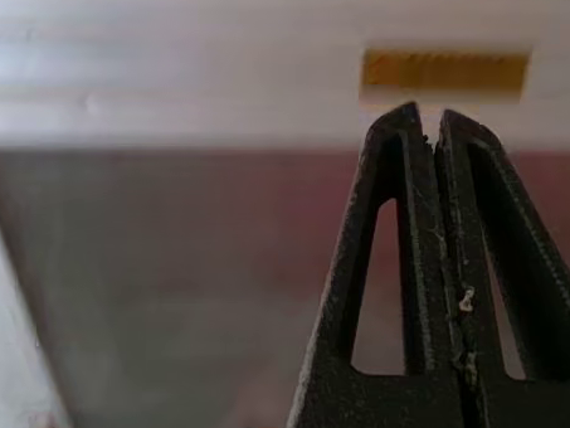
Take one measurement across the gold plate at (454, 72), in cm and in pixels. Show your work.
Real size ≈ 9.1 cm
Opposite edges: (363, 71), (525, 74)
Size in pixels = sqrt((525 - 363)^2 + (74 - 71)^2) = 162 px
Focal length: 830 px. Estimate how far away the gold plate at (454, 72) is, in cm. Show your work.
Distance = focal length * real size / size in pixels = 830 * 9.1 / 162 = 46.6 cm
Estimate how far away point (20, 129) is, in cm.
48.1
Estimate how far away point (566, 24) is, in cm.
44.6
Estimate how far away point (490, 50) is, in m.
0.453
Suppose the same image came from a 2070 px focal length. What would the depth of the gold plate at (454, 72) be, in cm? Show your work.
Distance = focal length * real size / size in pixels = 2070 * 9.1 / 162 = 116.3 cm
